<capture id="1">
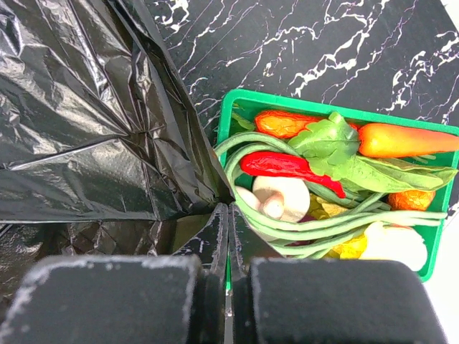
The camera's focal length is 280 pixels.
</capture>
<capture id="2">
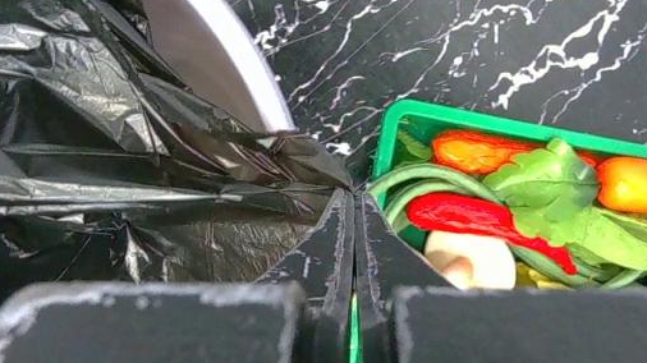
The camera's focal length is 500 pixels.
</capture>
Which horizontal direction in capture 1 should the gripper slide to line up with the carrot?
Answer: Right
